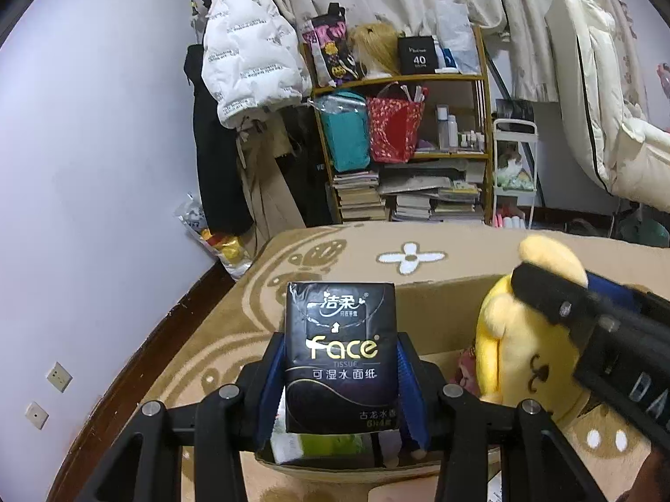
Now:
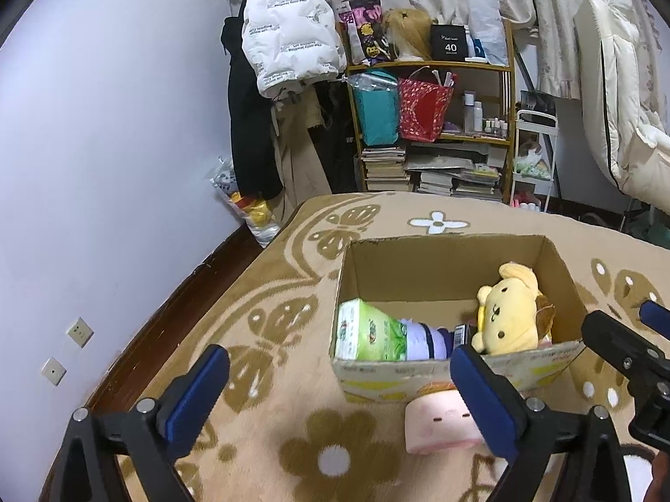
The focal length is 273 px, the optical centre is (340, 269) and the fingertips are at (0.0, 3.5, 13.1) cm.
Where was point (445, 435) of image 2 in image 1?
out of view
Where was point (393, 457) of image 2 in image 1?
out of view
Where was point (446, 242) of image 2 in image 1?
[412, 294]
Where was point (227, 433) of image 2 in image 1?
out of view
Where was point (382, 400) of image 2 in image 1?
[342, 483]
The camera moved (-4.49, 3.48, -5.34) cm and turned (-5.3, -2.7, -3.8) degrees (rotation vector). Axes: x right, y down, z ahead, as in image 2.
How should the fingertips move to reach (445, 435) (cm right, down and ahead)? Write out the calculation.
In image 1: out of view, so can't triangulate
Estimated depth ≈ 18.6 cm
Right of the camera ≈ 8.9 cm
Down from the camera ≈ 14.0 cm
Offset = (right, down, depth) - fingertips = (8.9, 14.0, 18.6) - (0.0, 3.5, 13.1) = (8.9, 10.5, 5.5) cm
If I closed now, would that point be between the fingertips? no
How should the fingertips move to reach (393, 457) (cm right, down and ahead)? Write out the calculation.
In image 1: out of view, so can't triangulate
Estimated depth ≈ 21.8 cm
Right of the camera ≈ 5.3 cm
Down from the camera ≈ 18.6 cm
Offset = (right, down, depth) - fingertips = (5.3, 18.6, 21.8) - (0.0, 3.5, 13.1) = (5.3, 15.1, 8.7) cm
If I closed now, would that point be between the fingertips? no
